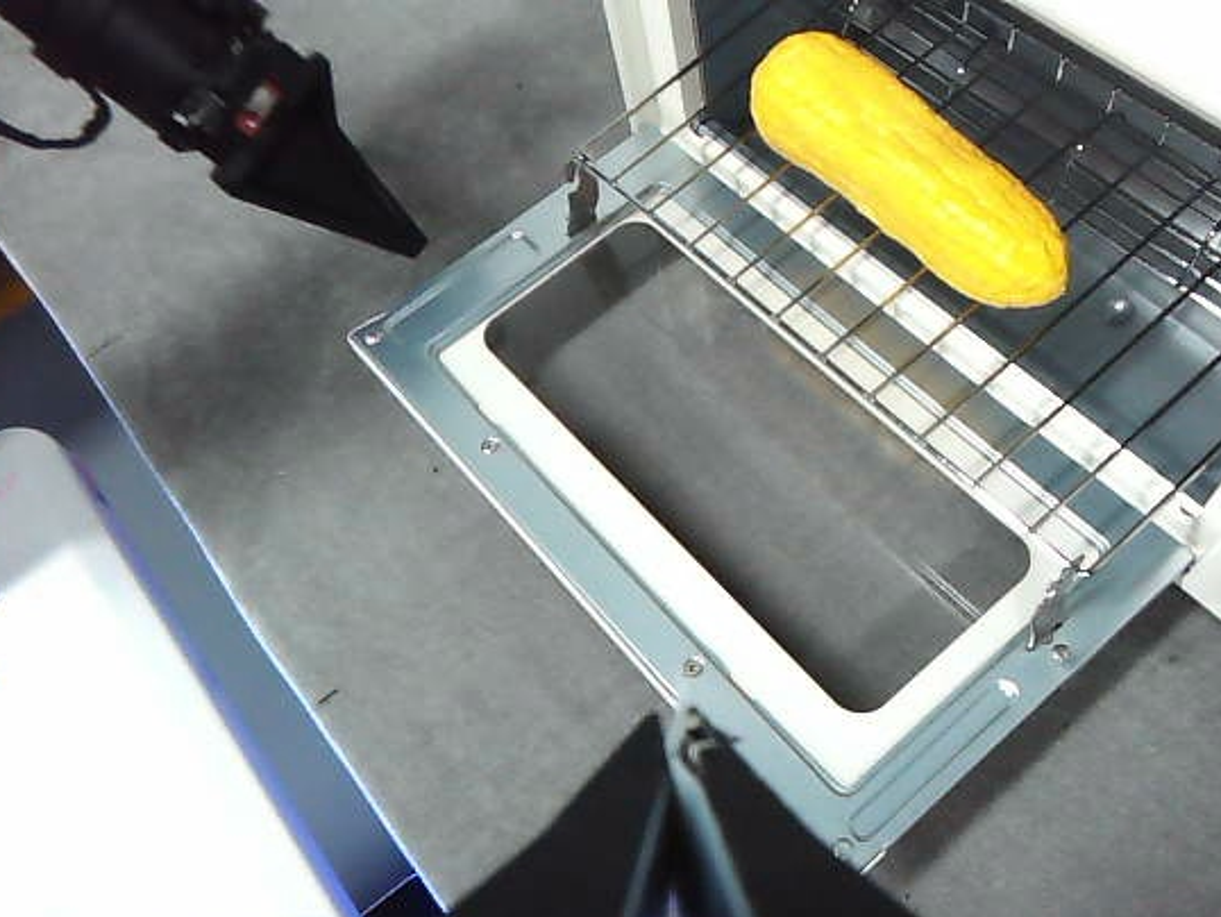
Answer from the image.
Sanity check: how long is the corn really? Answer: about 13.0 centimetres
